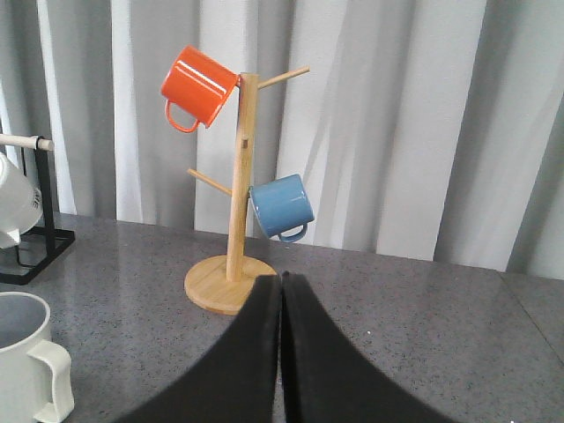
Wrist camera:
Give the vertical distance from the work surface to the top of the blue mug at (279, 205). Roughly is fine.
16 cm
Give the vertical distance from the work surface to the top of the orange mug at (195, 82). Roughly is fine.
30 cm
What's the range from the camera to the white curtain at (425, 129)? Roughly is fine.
64 cm
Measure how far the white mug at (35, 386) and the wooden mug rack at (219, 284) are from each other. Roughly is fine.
26 cm
